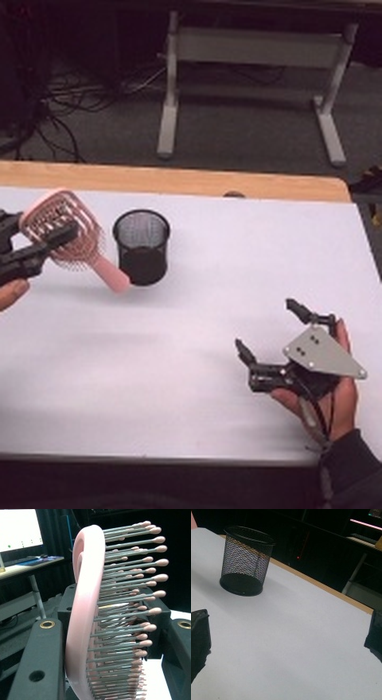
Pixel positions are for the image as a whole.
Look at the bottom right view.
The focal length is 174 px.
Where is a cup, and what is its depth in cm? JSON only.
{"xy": [243, 560], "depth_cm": 27.5}
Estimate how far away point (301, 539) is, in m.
1.826
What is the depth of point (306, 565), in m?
1.844
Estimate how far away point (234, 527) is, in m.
0.301
